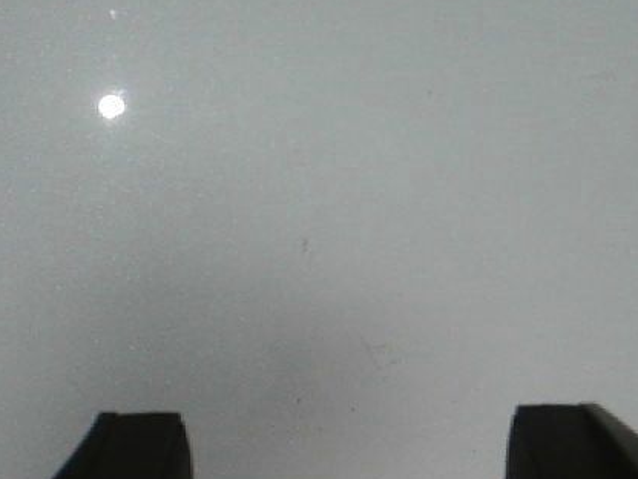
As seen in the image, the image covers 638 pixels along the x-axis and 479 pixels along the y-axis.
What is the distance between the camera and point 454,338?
0.352 m

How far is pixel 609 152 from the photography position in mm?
385

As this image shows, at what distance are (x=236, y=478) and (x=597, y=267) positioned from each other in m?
0.196

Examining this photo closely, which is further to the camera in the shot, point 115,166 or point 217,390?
point 115,166

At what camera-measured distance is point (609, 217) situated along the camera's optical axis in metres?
0.373

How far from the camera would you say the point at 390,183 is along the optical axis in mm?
379

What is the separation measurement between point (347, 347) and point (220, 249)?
0.257ft

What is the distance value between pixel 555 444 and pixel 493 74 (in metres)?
0.328

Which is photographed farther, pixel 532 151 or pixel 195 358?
pixel 532 151

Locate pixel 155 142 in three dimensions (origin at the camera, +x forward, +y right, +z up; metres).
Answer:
(0.388, -0.083, 0.049)

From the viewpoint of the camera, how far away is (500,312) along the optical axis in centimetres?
35.7

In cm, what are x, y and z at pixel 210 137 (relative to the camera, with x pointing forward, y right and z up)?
(38.8, -5.5, 5.2)

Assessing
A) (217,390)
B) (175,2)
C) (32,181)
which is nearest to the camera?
(217,390)

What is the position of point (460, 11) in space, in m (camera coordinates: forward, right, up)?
(0.414, 0.077, 0.123)

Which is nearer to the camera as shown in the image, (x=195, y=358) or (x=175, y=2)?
(x=195, y=358)

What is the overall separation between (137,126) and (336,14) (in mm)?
123

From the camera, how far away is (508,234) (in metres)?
0.370

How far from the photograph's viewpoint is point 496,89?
397 mm

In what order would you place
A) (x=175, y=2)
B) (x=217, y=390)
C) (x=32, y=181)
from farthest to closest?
(x=175, y=2), (x=32, y=181), (x=217, y=390)

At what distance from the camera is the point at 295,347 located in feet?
1.152

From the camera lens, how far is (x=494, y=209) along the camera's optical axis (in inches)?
14.74

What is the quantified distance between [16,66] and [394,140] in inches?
7.93

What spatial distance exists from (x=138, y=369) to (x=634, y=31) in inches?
12.23
